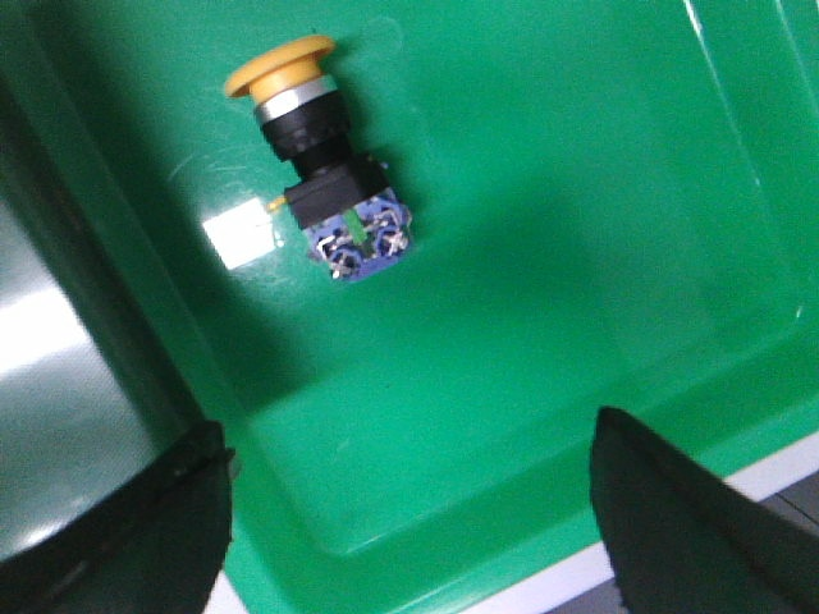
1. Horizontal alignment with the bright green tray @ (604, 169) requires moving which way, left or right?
In the photo, the bright green tray is found to the right of the gripper.
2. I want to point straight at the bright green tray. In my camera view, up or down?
To point straight at the bright green tray, the robot's hand shifts in its camera picture up.
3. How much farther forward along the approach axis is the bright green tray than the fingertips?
Projected onto the approach axis, the distance from the fingertips to the bright green tray comes to 5.8in.
